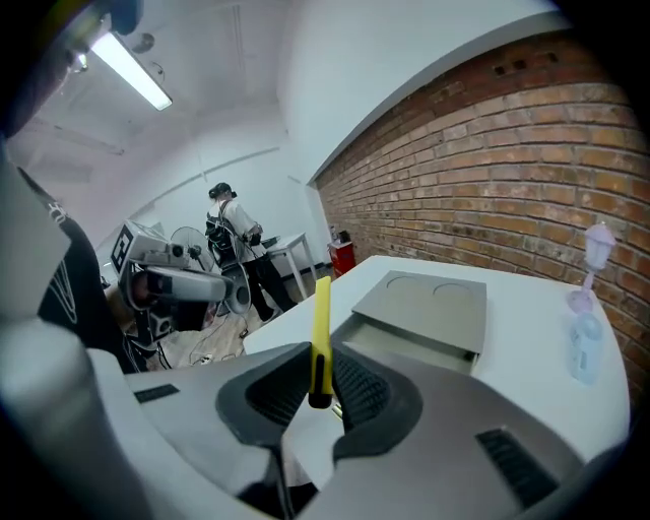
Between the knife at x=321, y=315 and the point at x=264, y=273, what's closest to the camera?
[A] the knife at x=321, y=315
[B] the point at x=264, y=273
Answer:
A
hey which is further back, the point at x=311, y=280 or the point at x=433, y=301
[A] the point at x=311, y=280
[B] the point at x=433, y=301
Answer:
A
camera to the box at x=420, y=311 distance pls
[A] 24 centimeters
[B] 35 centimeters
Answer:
A
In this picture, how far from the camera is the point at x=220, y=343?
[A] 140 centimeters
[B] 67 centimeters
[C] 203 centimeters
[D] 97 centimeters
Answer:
A
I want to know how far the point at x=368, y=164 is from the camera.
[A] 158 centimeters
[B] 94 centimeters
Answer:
B
